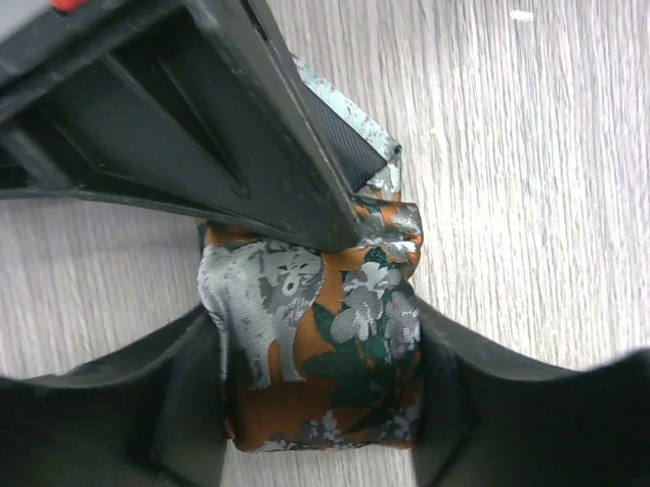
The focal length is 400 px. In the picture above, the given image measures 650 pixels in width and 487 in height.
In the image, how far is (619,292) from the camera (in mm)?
157

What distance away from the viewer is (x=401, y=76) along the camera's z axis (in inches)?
6.01

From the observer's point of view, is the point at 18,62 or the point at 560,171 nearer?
the point at 18,62

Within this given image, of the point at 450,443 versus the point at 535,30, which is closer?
the point at 450,443

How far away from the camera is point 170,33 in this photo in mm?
76

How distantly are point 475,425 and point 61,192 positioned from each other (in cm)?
10.3

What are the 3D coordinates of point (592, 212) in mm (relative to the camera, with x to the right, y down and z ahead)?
(104, -12, 155)

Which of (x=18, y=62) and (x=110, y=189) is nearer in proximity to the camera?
(x=18, y=62)

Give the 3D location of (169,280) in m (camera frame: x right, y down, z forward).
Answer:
(-0.062, 0.015, 0.159)

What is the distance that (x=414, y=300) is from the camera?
11.3 centimetres

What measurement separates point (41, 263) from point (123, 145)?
98mm

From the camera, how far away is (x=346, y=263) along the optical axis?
4.54 inches

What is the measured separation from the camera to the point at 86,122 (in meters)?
0.090

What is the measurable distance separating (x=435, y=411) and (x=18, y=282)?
16.5 cm

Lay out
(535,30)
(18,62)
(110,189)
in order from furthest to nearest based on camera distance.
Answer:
(535,30) > (110,189) > (18,62)

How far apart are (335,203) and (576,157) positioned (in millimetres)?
109

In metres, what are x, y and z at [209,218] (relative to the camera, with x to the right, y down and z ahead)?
(-0.031, -0.007, 0.108)

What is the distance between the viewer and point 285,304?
11.0cm

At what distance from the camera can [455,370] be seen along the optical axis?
3.08 inches

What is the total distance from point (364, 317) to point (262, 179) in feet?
0.148

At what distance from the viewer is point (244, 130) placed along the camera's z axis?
3.55 inches

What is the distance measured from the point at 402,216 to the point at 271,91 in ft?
0.193

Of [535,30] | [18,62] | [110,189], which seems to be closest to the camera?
[18,62]
